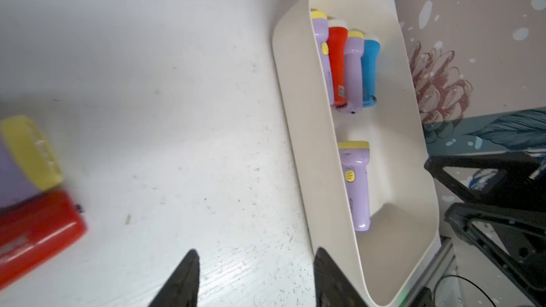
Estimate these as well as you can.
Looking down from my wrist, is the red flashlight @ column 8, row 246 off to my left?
yep
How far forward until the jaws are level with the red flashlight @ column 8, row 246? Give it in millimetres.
17 millimetres
